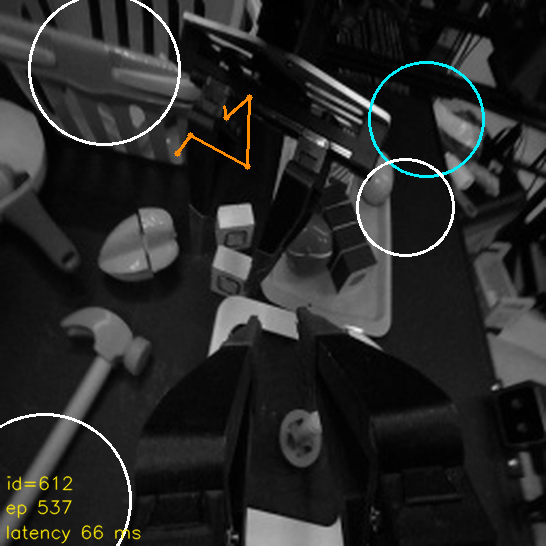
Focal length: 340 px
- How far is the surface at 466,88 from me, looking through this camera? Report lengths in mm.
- about 573 mm
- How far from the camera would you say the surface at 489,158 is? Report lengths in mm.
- about 799 mm
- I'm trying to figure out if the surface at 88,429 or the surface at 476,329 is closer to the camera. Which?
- the surface at 88,429
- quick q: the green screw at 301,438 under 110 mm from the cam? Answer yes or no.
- no
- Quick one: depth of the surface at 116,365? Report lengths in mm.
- about 299 mm
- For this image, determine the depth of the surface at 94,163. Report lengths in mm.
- about 386 mm
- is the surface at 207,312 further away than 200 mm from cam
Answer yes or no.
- yes
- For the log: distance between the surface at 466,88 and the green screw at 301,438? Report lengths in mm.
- about 557 mm
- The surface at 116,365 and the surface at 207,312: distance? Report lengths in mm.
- about 92 mm
